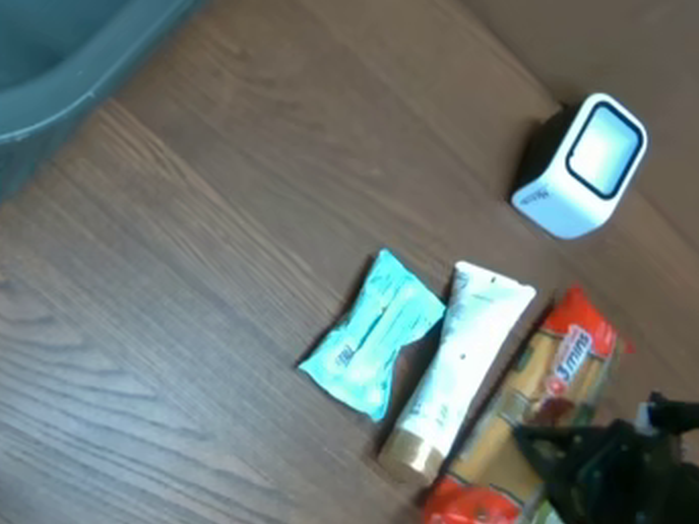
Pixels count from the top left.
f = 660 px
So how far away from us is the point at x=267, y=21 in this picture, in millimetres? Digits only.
599
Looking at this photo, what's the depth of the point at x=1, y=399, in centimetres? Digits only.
42.2
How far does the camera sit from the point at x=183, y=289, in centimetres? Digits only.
50.3
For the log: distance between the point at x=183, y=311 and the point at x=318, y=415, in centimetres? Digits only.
13.9
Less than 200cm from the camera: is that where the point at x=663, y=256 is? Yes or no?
yes
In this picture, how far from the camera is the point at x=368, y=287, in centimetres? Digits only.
56.4
